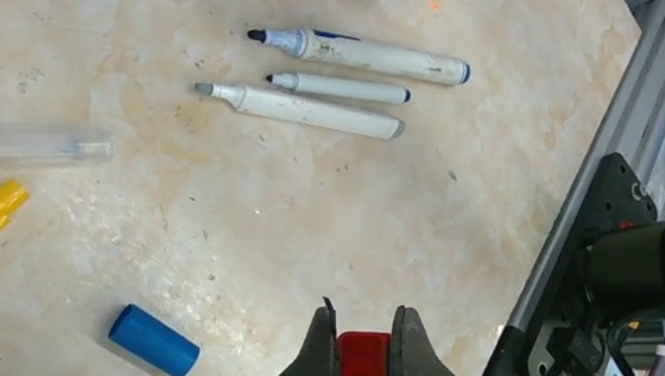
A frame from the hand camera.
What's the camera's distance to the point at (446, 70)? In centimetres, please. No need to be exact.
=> ~34 centimetres
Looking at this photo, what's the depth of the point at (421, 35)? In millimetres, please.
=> ~358 millimetres
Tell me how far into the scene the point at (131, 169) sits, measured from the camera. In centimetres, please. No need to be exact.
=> ~25 centimetres
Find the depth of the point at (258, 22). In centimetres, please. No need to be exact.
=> ~30 centimetres
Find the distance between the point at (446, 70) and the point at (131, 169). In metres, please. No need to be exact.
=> ~0.18 metres
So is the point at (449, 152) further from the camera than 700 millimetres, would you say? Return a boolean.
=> False
